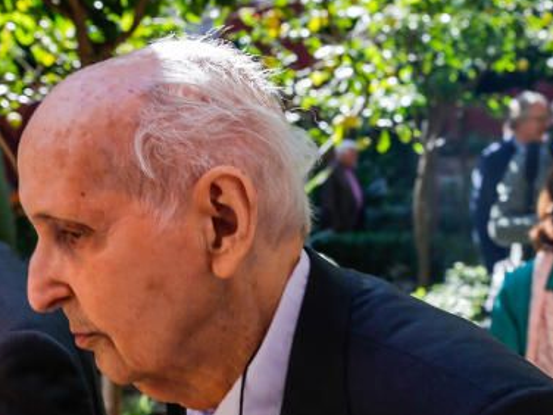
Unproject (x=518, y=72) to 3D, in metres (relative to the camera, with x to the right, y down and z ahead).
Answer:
(4.08, -2.25, 16.66)

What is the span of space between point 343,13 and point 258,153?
381cm

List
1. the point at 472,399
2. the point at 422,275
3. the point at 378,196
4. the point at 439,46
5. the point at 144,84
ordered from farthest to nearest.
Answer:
the point at 378,196, the point at 422,275, the point at 439,46, the point at 144,84, the point at 472,399

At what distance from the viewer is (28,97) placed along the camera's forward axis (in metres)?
3.86

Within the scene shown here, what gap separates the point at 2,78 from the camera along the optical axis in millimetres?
4354

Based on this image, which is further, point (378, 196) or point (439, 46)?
point (378, 196)

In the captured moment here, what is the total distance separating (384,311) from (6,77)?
9.68ft

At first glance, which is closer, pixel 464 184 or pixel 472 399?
pixel 472 399

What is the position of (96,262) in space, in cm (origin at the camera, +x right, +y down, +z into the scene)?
(-21, 7, 115)

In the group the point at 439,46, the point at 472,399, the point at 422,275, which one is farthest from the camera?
the point at 422,275

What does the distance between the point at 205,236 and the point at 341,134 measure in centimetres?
342

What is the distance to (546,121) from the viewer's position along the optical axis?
23.6ft

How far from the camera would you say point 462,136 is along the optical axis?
2070 centimetres

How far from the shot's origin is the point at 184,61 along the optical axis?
1195 mm

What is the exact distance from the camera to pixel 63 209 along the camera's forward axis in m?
1.15

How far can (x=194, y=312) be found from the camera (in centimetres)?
114

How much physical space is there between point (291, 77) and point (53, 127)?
10.2ft

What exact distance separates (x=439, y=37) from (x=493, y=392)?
5.77 meters

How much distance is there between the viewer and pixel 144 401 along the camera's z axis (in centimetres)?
664

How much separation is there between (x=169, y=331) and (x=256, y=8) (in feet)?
14.4

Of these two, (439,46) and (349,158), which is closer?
(439,46)

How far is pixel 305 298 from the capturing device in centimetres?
118

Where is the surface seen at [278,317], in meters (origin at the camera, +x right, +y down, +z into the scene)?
(0.00, 0.13, 1.17)
